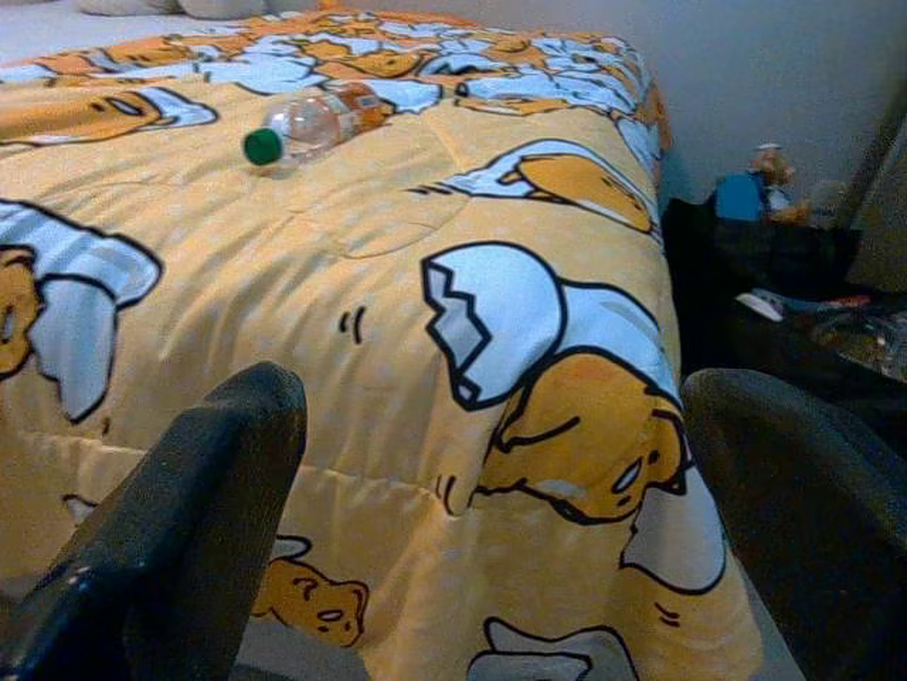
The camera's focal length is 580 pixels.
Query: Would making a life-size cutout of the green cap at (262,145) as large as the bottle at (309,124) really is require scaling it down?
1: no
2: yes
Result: 1: no
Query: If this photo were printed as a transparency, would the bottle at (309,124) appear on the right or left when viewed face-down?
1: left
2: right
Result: 2: right
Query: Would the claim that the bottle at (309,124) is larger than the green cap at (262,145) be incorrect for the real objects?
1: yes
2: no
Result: 2: no
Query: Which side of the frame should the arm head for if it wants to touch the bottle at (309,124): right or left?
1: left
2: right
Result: 1: left
